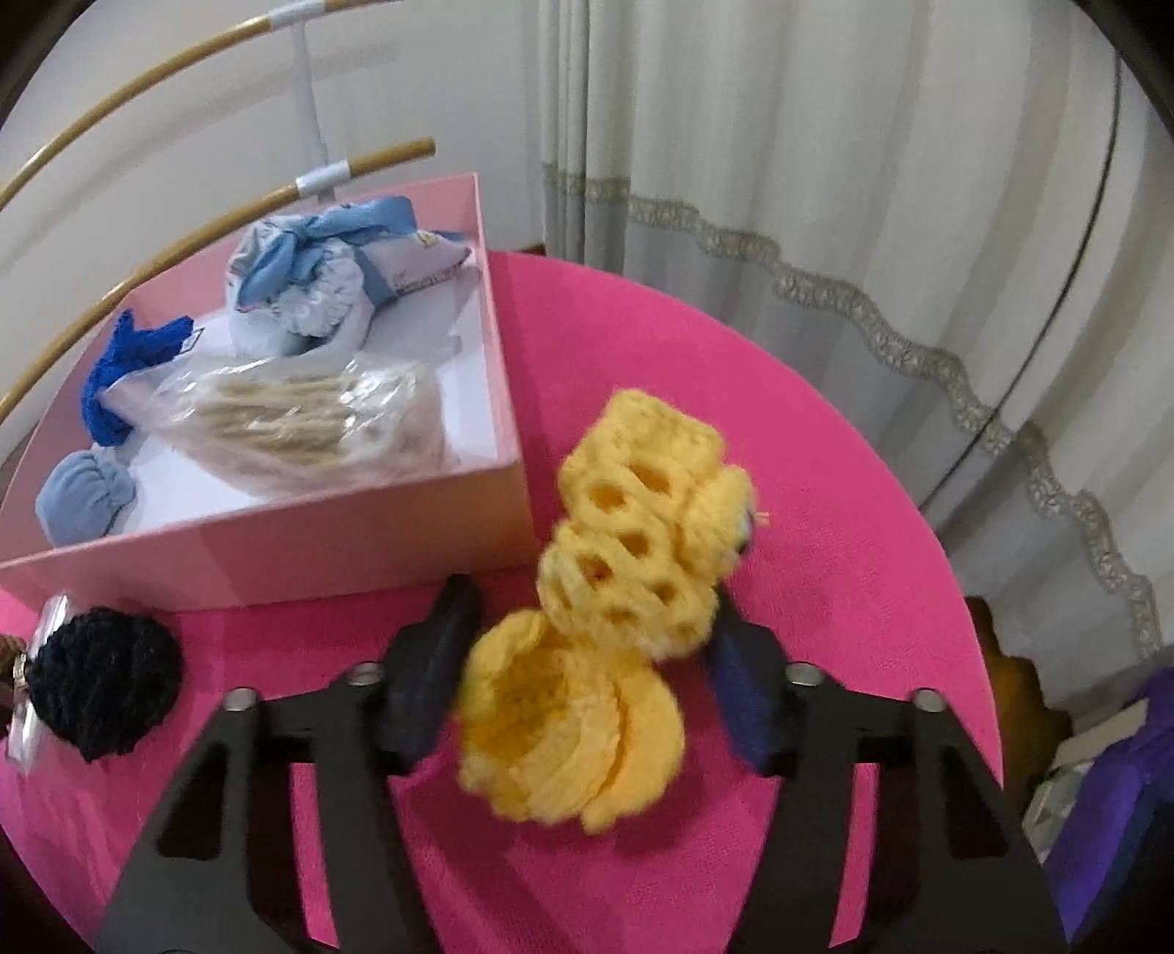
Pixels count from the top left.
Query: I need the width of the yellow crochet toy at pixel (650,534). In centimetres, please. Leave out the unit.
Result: 3.6
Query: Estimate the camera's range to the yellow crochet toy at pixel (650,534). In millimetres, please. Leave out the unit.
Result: 79
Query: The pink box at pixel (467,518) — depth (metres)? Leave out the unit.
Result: 0.092
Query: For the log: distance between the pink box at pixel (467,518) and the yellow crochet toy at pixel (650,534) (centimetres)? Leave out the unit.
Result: 3.8
